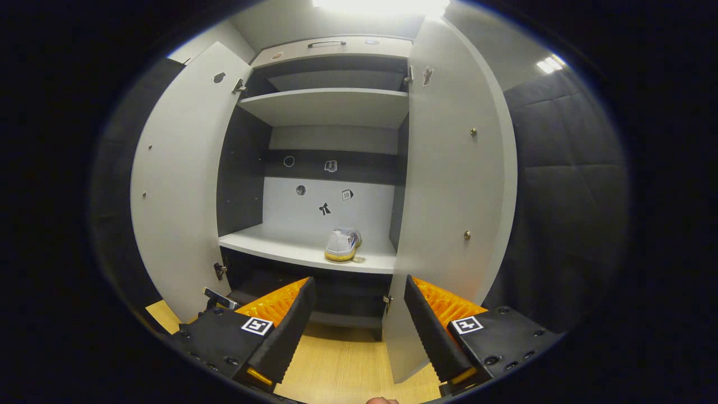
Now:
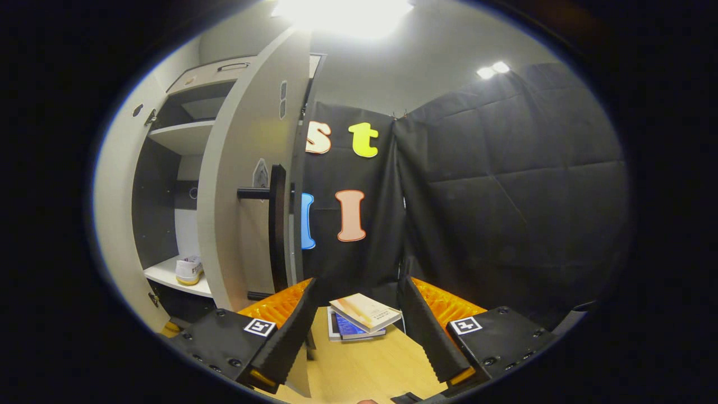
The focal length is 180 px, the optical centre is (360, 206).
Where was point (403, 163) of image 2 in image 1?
hidden
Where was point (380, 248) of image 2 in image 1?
hidden
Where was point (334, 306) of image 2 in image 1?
hidden
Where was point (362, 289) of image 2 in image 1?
hidden
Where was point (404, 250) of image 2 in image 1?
hidden
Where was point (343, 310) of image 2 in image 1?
hidden
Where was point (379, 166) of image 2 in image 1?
hidden
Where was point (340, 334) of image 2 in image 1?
hidden
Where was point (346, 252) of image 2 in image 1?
hidden
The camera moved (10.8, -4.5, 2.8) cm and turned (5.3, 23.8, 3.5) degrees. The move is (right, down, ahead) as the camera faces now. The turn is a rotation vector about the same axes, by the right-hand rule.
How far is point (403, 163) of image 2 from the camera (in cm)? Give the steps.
Match in image 1: hidden, so can't triangulate
Estimated depth ≈ 107.5 cm
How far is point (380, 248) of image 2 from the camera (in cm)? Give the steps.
Match in image 1: hidden, so can't triangulate
Estimated depth ≈ 104.0 cm
